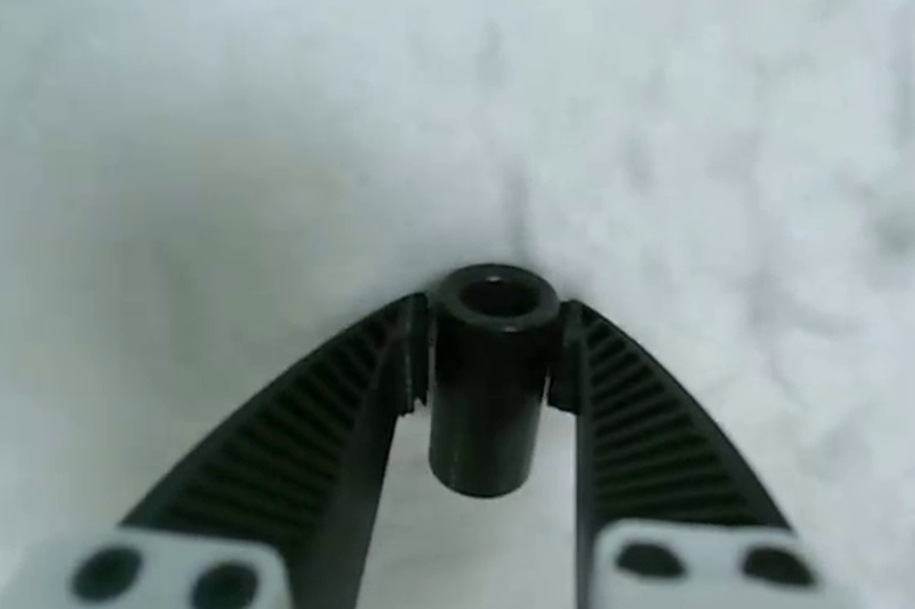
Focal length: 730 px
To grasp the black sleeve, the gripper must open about 1.9cm.
